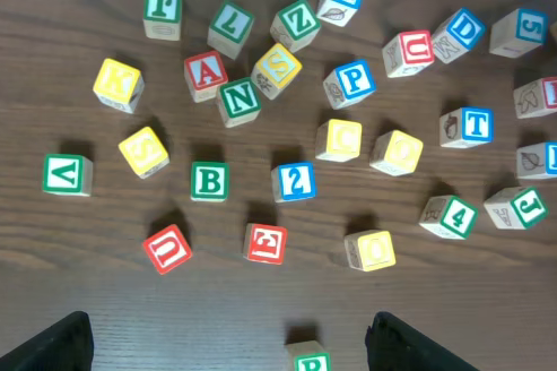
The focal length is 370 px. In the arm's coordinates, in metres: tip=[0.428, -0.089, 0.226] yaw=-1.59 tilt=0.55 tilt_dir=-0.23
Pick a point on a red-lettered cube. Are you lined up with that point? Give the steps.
Red-lettered cube: at (168, 249)
Where the gripper would land: (192, 264)
Error right in the image ≈ -0.020 m
Error up in the image ≈ 0.014 m
Image right, in the arm's axes = (cos(yaw), sin(yaw)) = (cos(-1.59), sin(-1.59)) = (-0.019, -1.000)
Image up, in the arm's axes = (-sin(yaw), cos(yaw)) = (1.000, -0.019)
Move = error right × image right + error up × image up = -0.020 × (-0.019, -1.000) + 0.014 × (1.000, -0.019) = (0.014, 0.020) m
New position = tip + move = (0.428, -0.089) + (0.014, 0.020) = (0.442, -0.069) m
Distance to move = √(0.014² + 0.020²) = 0.024 m
Lined up (within 0.02 m)? 0.024 ≥ 0.02, so no
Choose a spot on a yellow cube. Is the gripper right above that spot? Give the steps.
Yellow cube: at (142, 151)
Where the gripper would land: (192, 264)
Error right in the image ≈ -0.043 m
Error up in the image ≈ 0.092 m
Image right, in the arm's axes = (cos(yaw), sin(yaw)) = (cos(-1.59), sin(-1.59)) = (-0.019, -1.000)
Image up, in the arm's axes = (-sin(yaw), cos(yaw)) = (1.000, -0.019)
Move = error right × image right + error up × image up = -0.043 × (-0.019, -1.000) + 0.092 × (1.000, -0.019) = (0.093, 0.041) m
New position = tip + move = (0.428, -0.089) + (0.093, 0.041) = (0.521, -0.048) m
Distance to move = √(0.093² + 0.041²) = 0.102 m
Lined up (within 0.02 m)? 0.102 ≥ 0.02, so no
